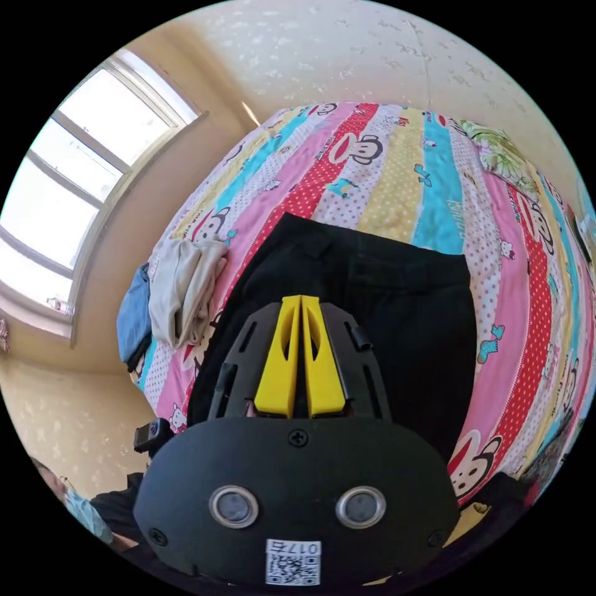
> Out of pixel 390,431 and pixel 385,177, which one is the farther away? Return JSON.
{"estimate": "pixel 385,177"}
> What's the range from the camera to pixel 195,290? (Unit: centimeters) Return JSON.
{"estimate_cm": 40.0}
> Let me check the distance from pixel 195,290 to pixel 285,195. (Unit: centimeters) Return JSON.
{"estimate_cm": 36.5}
